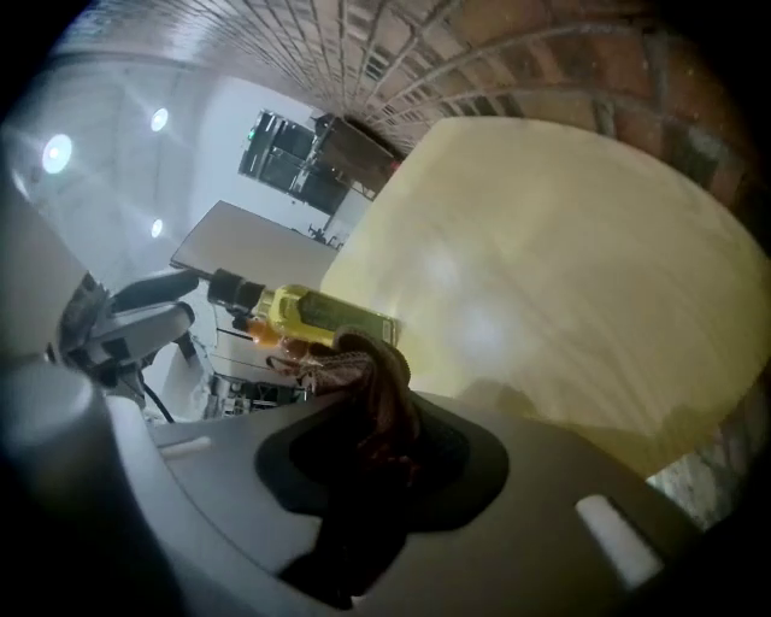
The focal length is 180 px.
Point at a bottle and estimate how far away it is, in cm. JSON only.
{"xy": [304, 313], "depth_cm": 17.6}
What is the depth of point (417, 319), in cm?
20.8
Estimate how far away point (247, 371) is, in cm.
261.3
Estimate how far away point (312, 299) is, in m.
0.185
